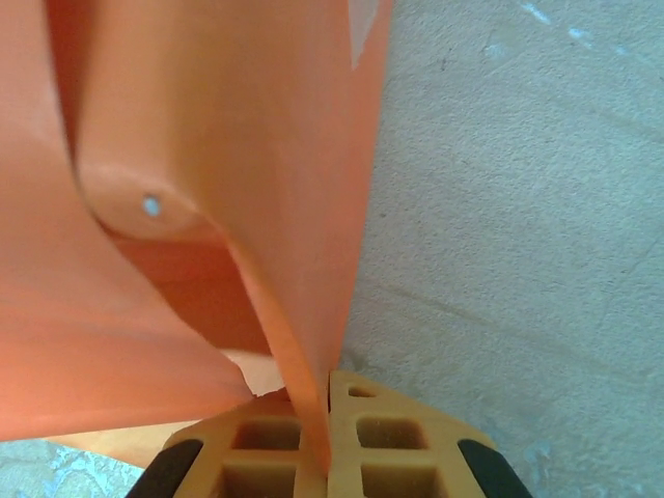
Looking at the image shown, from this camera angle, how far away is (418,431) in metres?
0.070

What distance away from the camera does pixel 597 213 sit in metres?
0.082

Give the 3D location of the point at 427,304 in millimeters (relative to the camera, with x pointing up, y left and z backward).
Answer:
(-13, -22, -90)

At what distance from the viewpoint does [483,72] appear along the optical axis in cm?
8.5

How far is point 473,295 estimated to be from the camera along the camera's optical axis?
8.8cm

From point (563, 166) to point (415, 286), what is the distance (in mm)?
39

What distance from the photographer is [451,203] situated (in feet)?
0.289

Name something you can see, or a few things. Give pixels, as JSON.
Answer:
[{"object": "paper", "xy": [208, 156]}]

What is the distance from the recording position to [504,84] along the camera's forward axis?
0.085 m

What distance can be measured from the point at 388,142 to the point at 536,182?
3.2cm

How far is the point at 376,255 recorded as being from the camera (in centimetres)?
9.2

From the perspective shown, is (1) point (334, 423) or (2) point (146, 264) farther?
(2) point (146, 264)

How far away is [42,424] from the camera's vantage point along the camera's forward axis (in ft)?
0.329

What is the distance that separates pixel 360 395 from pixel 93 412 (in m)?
0.065

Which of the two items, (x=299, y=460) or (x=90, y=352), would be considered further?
(x=90, y=352)

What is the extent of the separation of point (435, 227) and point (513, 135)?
0.081 ft

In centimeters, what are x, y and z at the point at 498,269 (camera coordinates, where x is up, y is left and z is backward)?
(-0.5, -3.6, -8.7)
